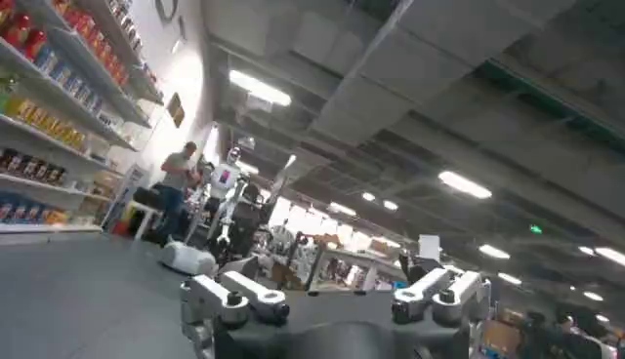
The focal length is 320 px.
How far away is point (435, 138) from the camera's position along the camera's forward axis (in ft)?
15.83
